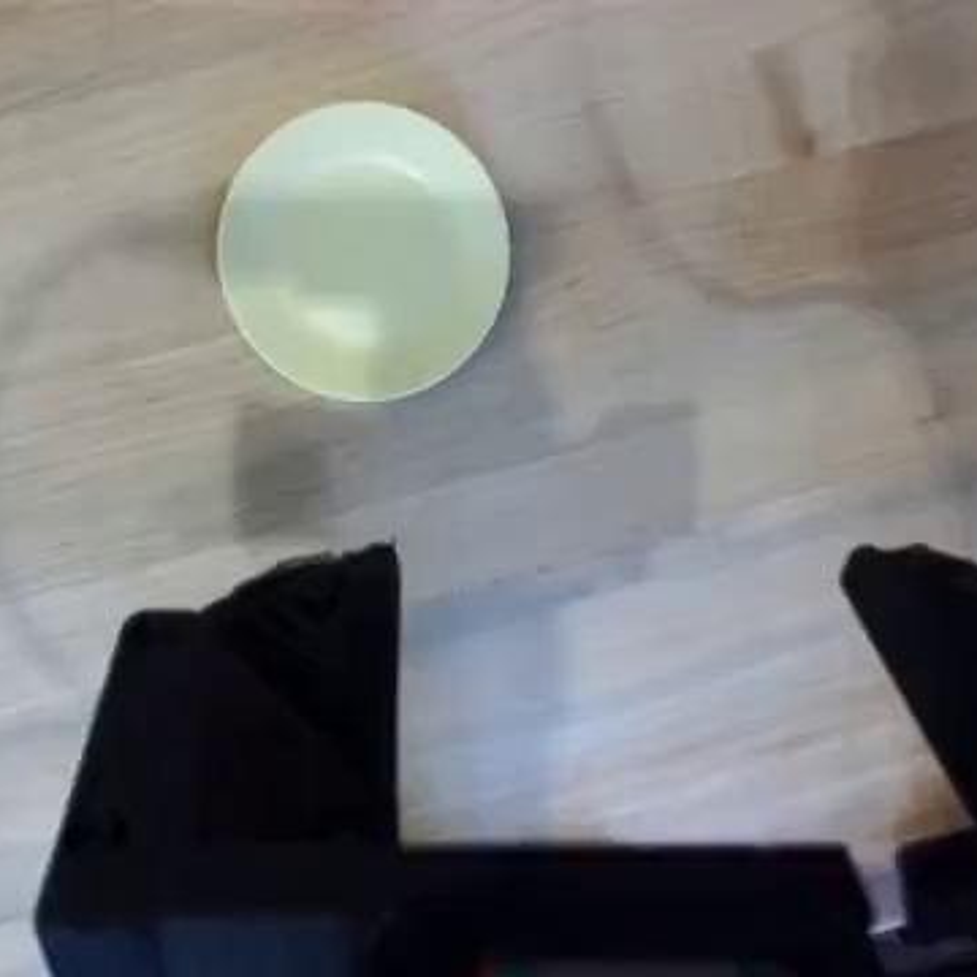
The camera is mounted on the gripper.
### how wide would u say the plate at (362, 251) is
Approx. 11.6 cm

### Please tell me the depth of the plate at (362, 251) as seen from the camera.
Approx. 39.3 cm

